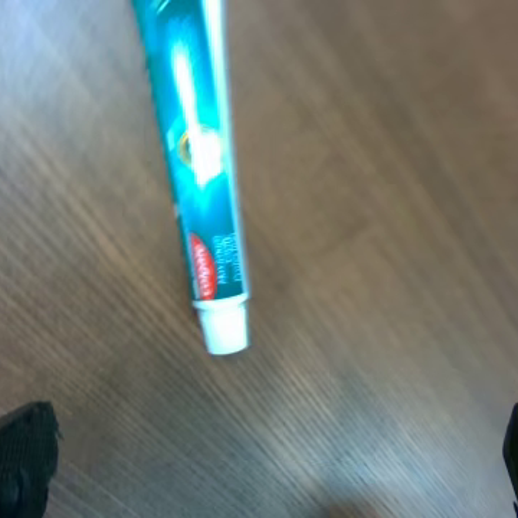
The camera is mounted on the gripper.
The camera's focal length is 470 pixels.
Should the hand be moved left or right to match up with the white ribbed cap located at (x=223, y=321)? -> left
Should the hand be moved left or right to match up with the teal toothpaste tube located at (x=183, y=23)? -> left
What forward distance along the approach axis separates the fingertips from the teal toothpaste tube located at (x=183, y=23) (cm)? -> about 10.9 centimeters
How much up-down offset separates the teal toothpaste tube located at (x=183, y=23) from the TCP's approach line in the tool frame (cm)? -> up by 7.5 centimeters
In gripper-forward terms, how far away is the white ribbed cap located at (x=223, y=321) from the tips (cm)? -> about 7.6 centimeters
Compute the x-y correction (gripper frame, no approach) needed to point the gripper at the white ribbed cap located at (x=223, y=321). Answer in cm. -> left by 2.2 centimeters and down by 2.5 centimeters
